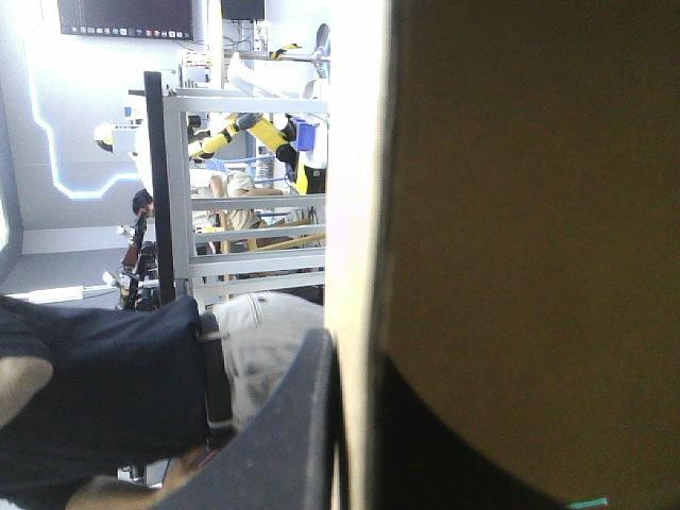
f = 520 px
> Does the spot at (462, 445) lie farther from the camera than the spot at (37, 219)? True or false?
false
> Find the depth of the spot at (64, 19). (in m)
approx. 4.35 m
> Estimate the distance that separates the spot at (37, 219) and the spot at (27, 203). (in m)
approx. 0.17 m
> Tell me the distance from the camera to the spot at (27, 203). (in m)
approx. 4.70 m
> quick q: the spot at (28, 131) under 8 m from the cam? True or false?
true
